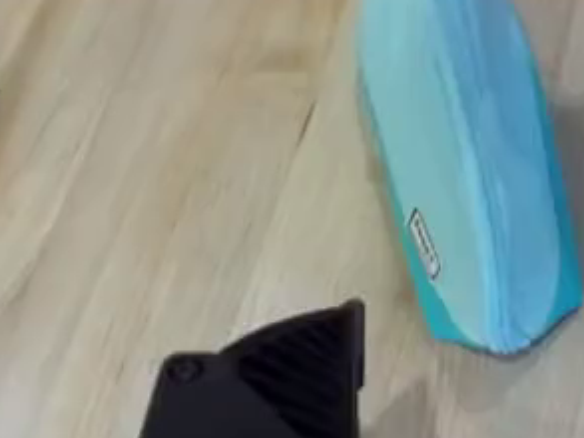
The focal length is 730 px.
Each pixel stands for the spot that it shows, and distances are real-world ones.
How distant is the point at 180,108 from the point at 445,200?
22.5cm

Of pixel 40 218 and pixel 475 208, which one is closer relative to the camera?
pixel 475 208

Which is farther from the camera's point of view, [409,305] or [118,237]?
[118,237]

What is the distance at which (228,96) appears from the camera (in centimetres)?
46.8

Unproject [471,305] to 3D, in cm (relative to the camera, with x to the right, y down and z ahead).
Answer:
(7.4, 3.6, 29.1)

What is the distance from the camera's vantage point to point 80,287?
43.8 centimetres

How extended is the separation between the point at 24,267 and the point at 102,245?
0.168 ft

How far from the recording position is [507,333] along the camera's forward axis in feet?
0.97

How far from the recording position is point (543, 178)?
324mm

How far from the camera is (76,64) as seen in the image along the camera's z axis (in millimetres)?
519

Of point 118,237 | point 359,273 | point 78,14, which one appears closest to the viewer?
point 359,273

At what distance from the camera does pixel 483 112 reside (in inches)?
12.18

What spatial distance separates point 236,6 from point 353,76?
4.17 inches

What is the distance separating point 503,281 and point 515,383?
7.9 centimetres

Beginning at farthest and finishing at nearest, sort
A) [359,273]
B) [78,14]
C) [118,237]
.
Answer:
[78,14]
[118,237]
[359,273]

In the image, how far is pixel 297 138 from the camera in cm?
43.9

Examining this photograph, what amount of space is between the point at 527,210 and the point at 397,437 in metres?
0.13

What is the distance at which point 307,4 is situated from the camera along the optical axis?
0.48 meters

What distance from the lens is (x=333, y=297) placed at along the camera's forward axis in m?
0.39

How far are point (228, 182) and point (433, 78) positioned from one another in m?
0.16

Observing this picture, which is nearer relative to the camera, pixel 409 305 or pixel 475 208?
pixel 475 208

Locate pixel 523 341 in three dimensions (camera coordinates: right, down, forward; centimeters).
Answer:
(10.0, 5.3, 30.4)

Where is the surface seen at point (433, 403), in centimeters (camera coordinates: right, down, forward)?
(7.0, 9.1, 34.7)
